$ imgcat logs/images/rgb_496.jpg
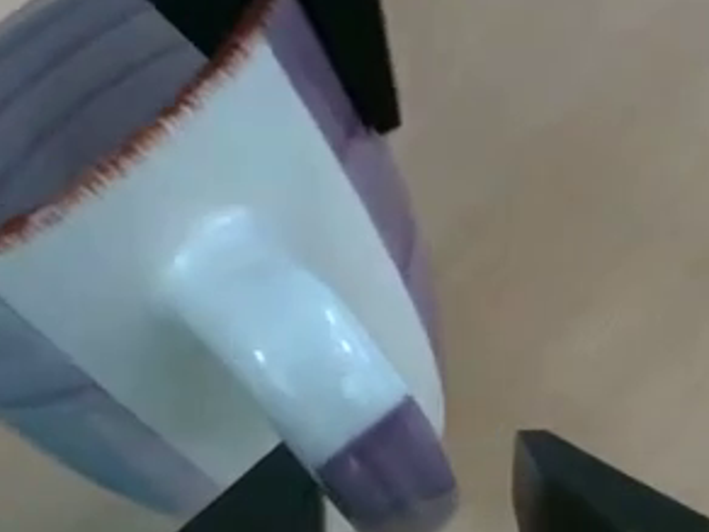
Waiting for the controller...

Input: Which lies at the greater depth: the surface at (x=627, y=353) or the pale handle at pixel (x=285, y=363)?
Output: the surface at (x=627, y=353)
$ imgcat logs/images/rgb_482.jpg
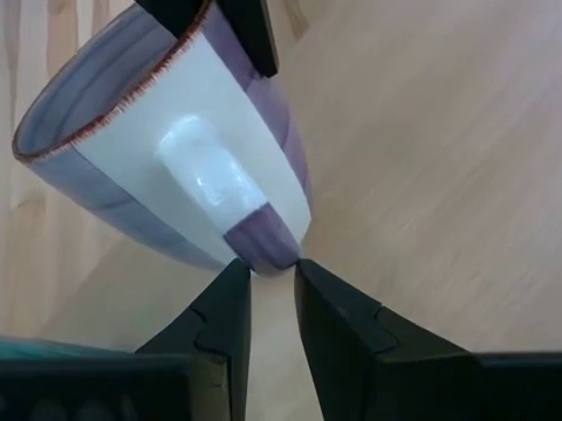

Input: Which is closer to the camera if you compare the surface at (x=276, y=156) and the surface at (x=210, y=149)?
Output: the surface at (x=210, y=149)
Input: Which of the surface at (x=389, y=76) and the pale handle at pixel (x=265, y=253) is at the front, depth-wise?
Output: the pale handle at pixel (x=265, y=253)
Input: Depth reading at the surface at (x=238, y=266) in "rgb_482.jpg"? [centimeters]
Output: 9.7 centimeters
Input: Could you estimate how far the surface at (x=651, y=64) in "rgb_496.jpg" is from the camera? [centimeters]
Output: 21.9 centimeters
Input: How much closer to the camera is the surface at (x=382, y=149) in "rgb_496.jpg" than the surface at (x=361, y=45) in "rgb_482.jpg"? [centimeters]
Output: 9.4 centimeters
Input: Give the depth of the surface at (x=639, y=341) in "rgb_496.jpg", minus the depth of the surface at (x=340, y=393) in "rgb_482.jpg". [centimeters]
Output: 11.6 centimeters
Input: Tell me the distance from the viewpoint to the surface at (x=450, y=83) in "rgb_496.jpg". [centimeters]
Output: 23.6 centimeters
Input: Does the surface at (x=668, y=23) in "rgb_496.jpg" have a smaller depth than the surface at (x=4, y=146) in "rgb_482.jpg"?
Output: yes
